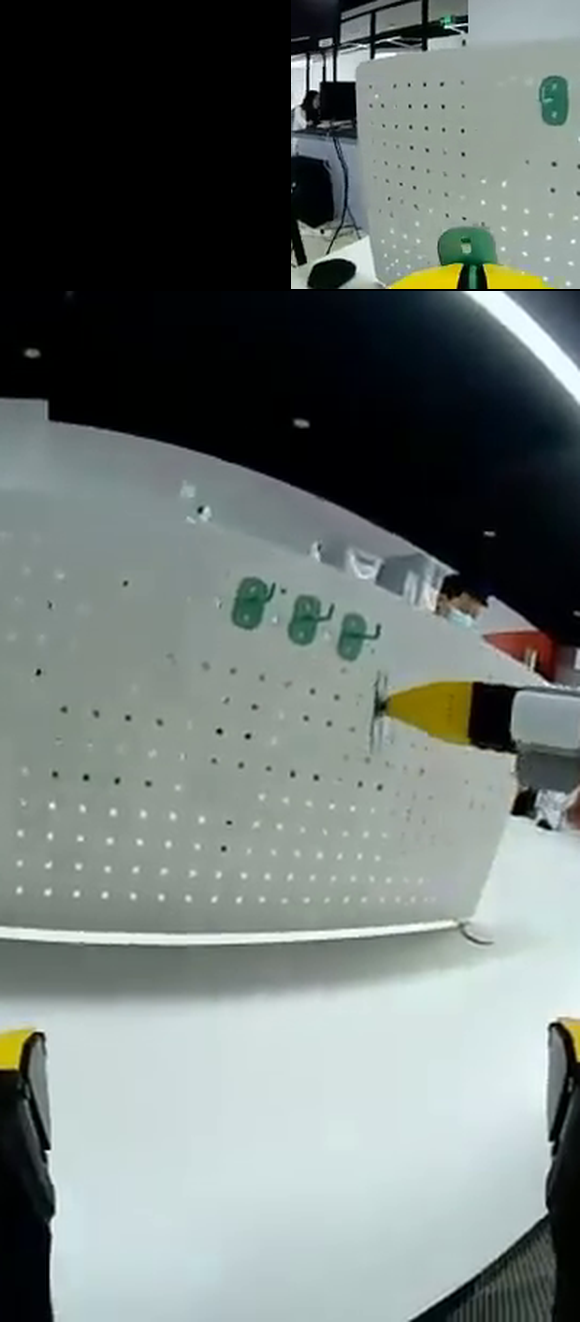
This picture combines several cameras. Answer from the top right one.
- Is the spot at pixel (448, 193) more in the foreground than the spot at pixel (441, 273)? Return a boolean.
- false
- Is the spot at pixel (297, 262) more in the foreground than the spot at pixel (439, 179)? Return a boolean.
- false
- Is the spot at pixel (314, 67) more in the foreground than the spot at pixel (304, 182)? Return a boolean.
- false
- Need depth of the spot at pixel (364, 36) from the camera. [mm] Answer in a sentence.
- The camera is 4778 millimeters from the spot at pixel (364, 36).
